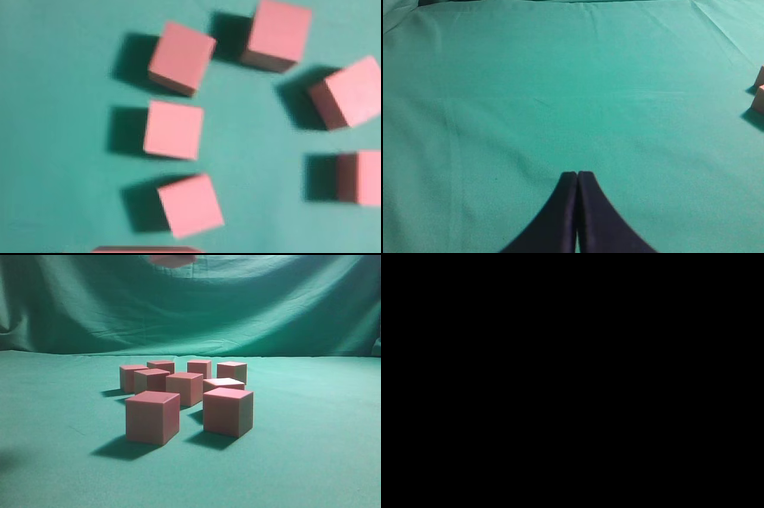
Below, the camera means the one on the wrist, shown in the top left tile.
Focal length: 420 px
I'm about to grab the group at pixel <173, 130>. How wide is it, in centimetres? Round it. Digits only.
3
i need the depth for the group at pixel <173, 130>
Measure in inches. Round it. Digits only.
10
